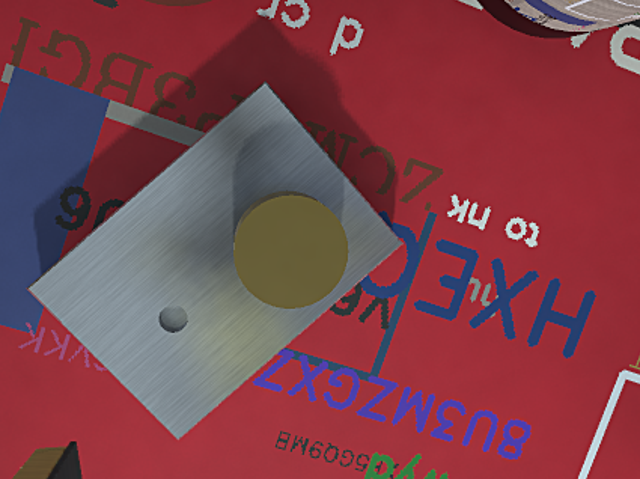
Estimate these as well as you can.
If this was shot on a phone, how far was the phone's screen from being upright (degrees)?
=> 79
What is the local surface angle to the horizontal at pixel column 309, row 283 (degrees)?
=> 0
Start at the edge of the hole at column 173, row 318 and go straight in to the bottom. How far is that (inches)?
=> 0.2
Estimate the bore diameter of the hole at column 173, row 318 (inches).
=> 0.3
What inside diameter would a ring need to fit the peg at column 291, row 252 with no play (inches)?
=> 1.2
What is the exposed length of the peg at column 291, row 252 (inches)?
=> 0.5
